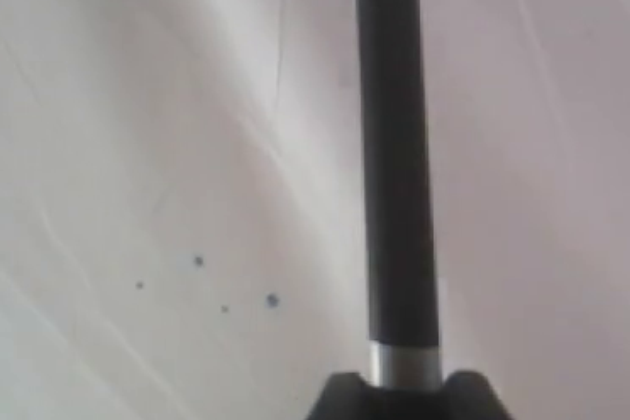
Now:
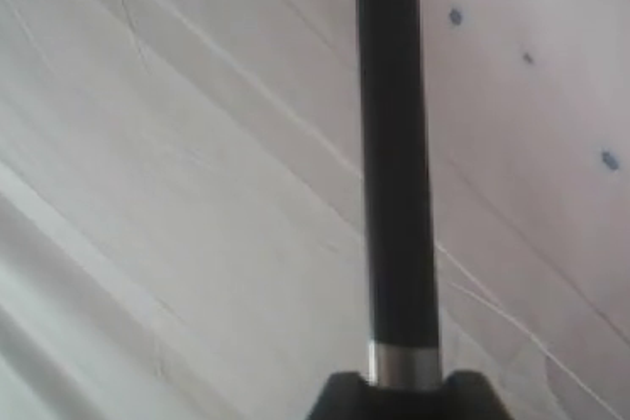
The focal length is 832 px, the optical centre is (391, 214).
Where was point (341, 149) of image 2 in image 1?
out of view
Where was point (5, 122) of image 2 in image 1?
out of view
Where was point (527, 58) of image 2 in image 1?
hidden
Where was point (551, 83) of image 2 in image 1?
out of view
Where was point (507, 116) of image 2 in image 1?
out of view
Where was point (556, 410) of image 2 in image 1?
out of view
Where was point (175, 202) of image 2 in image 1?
out of view
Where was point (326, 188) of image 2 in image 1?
out of view
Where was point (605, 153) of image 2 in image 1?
out of view
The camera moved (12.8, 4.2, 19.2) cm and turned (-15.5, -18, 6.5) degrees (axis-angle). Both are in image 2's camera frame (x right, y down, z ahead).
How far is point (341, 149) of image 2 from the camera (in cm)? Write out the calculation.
In image 1: out of view, so can't triangulate
Estimated depth ≈ 48.5 cm
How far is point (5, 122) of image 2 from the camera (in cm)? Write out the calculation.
In image 1: out of view, so can't triangulate
Estimated depth ≈ 69.0 cm
